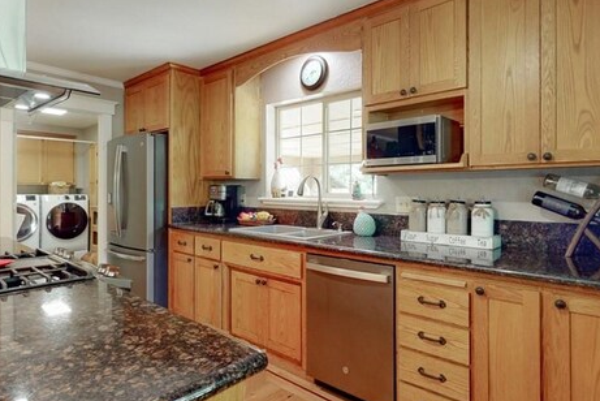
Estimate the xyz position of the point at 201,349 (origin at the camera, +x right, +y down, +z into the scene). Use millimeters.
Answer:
(-199, 298, 773)

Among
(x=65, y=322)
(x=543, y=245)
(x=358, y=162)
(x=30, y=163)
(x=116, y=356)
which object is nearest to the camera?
(x=116, y=356)

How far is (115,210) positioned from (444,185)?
2915 mm

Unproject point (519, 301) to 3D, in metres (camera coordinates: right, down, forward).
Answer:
(0.85, 0.39, 1.49)

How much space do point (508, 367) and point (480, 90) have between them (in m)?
1.26

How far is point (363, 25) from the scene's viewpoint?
2319 mm

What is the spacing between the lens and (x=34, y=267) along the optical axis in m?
1.48

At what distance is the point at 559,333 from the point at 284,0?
214cm

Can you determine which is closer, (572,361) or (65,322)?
(65,322)

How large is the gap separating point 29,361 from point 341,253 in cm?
151

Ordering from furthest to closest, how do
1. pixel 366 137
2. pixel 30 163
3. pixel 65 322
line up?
pixel 30 163
pixel 366 137
pixel 65 322

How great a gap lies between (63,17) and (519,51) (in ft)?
8.75

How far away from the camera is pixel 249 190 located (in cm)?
351

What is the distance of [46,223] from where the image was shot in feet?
18.4

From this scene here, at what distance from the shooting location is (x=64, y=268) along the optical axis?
4.85 ft

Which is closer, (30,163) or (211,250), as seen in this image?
(211,250)

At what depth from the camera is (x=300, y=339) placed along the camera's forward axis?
2.32m

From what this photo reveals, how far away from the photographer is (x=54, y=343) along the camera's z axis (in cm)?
80

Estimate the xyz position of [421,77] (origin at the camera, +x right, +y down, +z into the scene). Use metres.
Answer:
(0.66, -0.67, 2.06)

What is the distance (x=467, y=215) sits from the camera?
206 cm

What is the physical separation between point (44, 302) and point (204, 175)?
8.21 feet

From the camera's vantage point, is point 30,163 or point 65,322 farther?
point 30,163

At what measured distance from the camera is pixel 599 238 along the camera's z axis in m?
1.74
